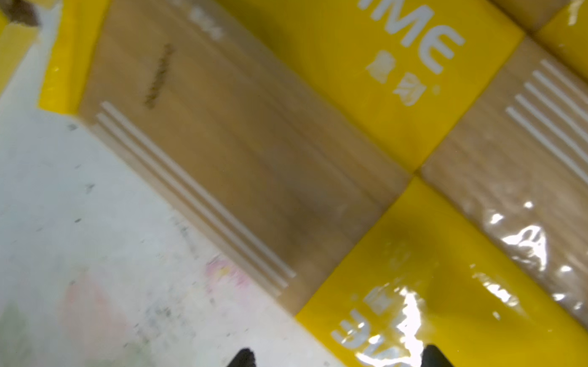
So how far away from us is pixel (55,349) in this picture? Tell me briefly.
Maybe 19.5 cm.
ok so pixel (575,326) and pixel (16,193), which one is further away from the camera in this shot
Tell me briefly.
It's pixel (16,193).
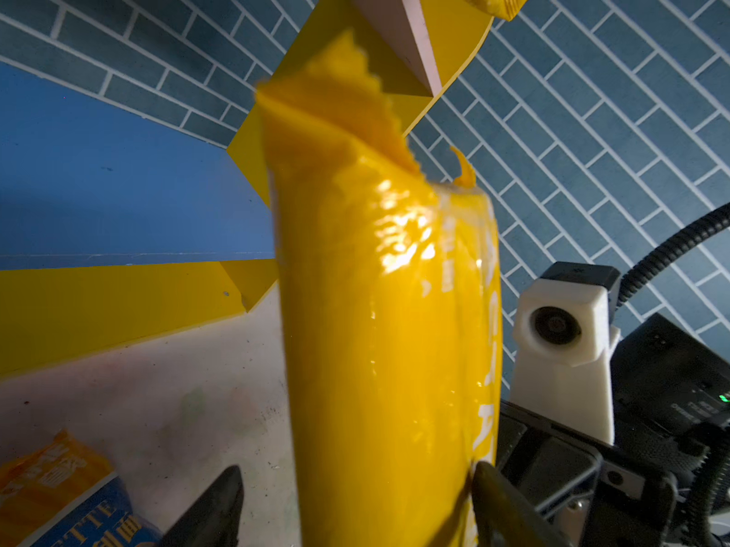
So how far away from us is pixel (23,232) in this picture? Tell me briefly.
Maybe 18.4 cm.
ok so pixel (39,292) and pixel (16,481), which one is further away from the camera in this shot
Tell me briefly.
It's pixel (39,292).
